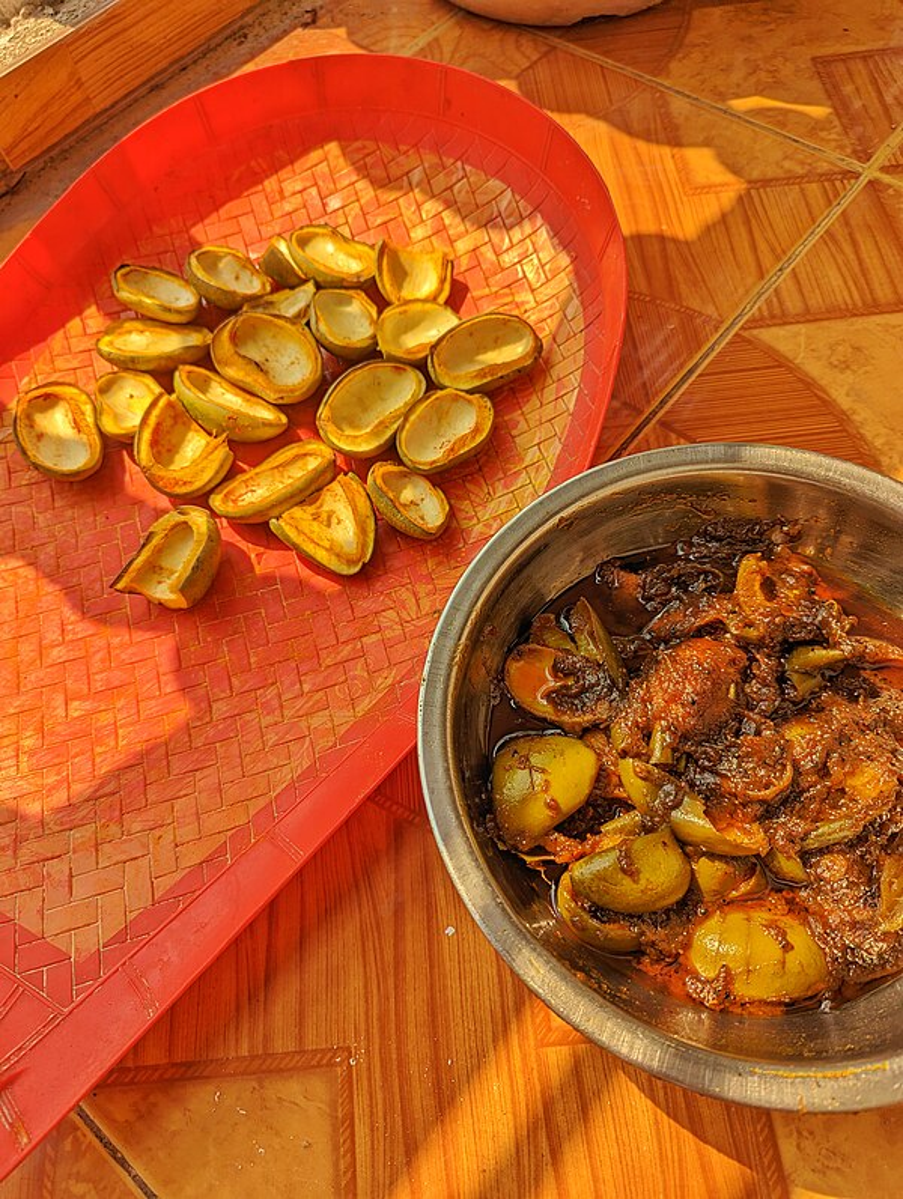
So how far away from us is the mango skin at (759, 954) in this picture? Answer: 48.3 cm
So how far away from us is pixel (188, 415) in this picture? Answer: 69.4 cm
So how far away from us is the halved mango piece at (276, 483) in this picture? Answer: 66.8 cm
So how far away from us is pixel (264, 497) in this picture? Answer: 65.7 cm
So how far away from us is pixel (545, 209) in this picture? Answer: 72.5 cm
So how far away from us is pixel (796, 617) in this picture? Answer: 52.9 cm
